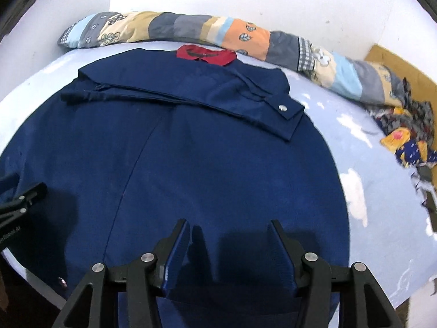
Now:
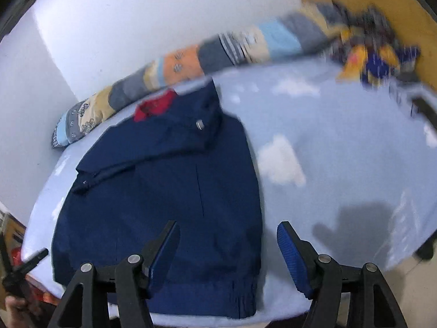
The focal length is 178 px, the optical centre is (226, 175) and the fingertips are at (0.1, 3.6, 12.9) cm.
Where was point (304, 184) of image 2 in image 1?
[367, 226]
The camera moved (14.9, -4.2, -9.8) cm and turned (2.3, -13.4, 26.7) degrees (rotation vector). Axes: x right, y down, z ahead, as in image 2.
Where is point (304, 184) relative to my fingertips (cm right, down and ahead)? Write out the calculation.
In image 1: (367, 226)
Lens distortion: too large to triangulate
Depth ≈ 22.9 cm
Right of the camera ≈ 10.8 cm
Down from the camera ≈ 1.2 cm
Offset = (right, down, depth) - fingertips = (10.8, 1.2, 22.9) - (0.1, 3.6, 12.9) = (10.7, -2.4, 10.0) cm
Would the fingertips close on that exact spot? no
